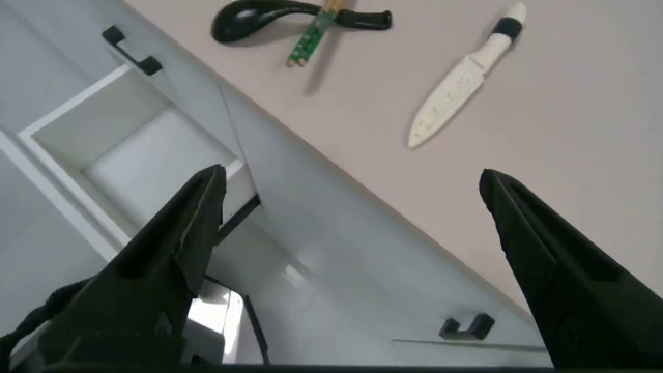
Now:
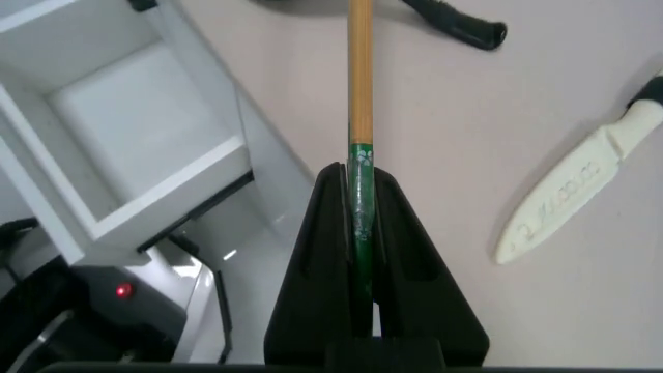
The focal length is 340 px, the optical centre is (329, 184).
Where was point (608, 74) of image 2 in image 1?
[473, 26]
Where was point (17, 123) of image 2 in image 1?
[67, 185]
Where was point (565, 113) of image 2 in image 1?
[443, 54]
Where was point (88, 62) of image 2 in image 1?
[111, 137]
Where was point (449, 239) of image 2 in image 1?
[370, 139]
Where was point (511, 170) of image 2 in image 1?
[408, 93]
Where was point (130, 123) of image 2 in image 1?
[150, 177]
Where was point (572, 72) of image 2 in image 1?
[445, 29]
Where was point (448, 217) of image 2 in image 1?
[367, 126]
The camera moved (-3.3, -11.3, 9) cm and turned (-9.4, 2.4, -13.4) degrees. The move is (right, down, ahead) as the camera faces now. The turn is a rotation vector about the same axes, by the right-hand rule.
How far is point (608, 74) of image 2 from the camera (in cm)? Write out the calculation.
Match in image 1: (473, 26)
Lens distortion: small
Without the rotation = (473, 26) rotated by (9.4, -2.4, 13.4) degrees = (509, -3)
Disparity in x = 509 - 608 = -99 px
Pixels from centre = 509 - 329 = 180 px
Depth = (focal length * move right - pixels from centre * move ahead) / disparity = (340 * (-3.3) - 180 * 9) / (-99) = (-1122 - 1620) / (-99) = -2742 / (-99) = 27.7 cm
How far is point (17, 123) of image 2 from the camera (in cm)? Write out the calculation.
Match in image 1: (67, 185)
Lens distortion: small
Without the rotation = (67, 185) rotated by (9.4, -2.4, 13.4) degrees = (50, 61)
Disparity in y = 61 - 123 = -62 px
Pixels from centre = 61 - 184 = -123 px
Depth = (focal length * move down - pixels from centre * move ahead) / disparity = (340 * (-11.3) - (-123) * 9) / (-62) = (-3842 - (-1107)) / (-62) = -2735 / (-62) = 44.1 cm
